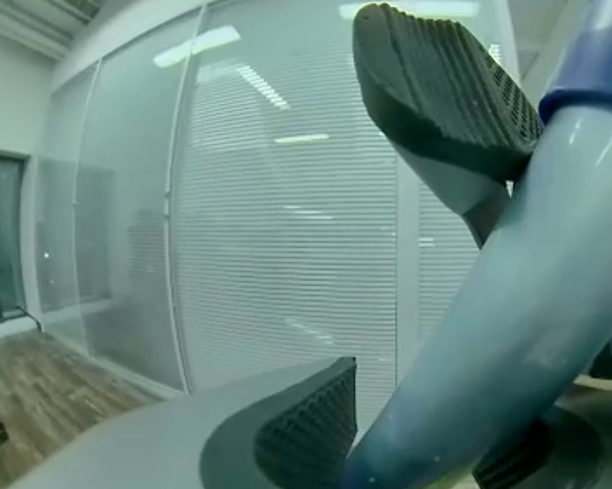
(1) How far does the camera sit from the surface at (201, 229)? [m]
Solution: 1.382 meters.
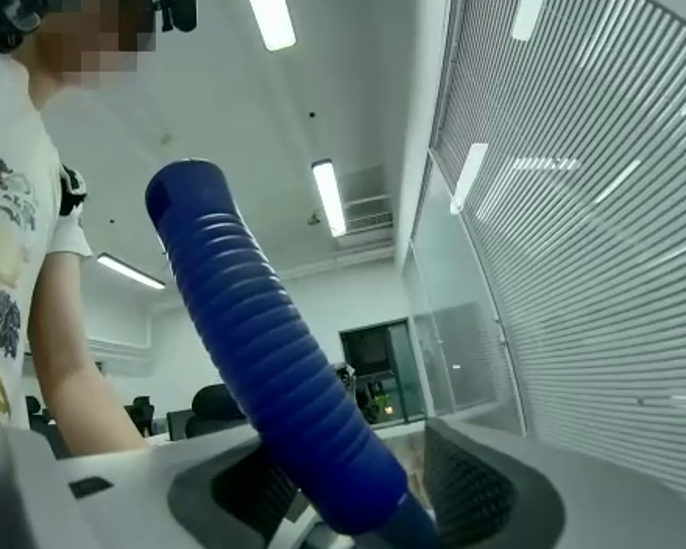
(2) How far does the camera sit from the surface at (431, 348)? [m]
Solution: 2.673 meters.
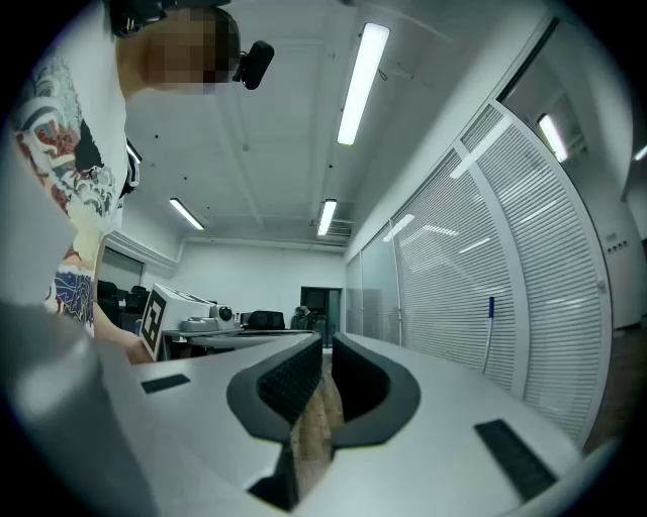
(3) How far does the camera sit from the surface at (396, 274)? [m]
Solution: 1.816 meters.
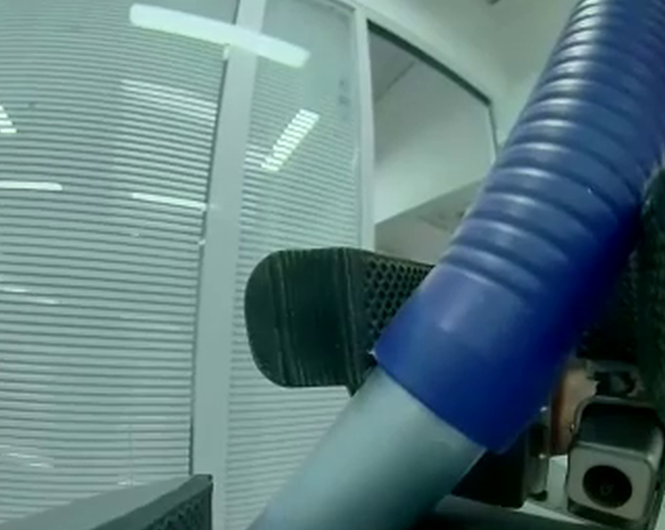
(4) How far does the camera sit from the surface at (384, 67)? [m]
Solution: 1.519 meters.
